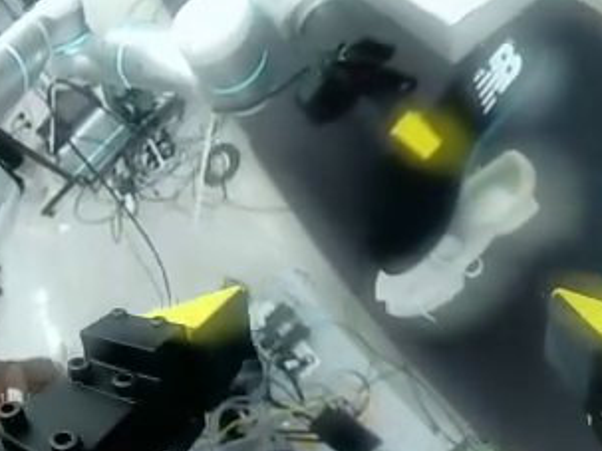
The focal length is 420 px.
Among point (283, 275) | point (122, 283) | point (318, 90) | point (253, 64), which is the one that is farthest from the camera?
point (122, 283)

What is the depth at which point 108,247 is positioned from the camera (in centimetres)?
196.6

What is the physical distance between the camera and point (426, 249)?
36.9cm

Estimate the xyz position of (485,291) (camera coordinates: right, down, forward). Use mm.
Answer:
(258, 102, 558)

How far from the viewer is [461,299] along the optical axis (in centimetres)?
57.0

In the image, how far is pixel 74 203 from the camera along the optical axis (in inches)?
85.87

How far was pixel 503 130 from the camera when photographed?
610 millimetres

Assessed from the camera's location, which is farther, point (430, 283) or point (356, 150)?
point (356, 150)

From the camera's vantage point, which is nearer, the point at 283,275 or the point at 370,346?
the point at 370,346

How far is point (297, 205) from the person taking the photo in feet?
2.376

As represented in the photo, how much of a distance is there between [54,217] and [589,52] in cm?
263.3

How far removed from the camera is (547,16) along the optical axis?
0.626 m

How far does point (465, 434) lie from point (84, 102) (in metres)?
2.076

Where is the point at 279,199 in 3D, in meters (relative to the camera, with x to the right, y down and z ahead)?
(-0.086, -0.099, 1.641)

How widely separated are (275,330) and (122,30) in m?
1.014

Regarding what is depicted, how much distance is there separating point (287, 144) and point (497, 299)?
1.501 ft

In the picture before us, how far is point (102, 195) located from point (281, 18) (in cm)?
198.7

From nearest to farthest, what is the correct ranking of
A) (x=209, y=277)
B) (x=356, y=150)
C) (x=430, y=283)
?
(x=430, y=283), (x=356, y=150), (x=209, y=277)

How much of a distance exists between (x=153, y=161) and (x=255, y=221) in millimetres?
677

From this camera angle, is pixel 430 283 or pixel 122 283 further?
pixel 122 283

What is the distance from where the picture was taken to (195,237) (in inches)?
68.99

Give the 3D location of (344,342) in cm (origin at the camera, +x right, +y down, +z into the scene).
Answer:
(12.1, 36.5, 127.0)

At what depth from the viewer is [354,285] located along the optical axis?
2.113ft
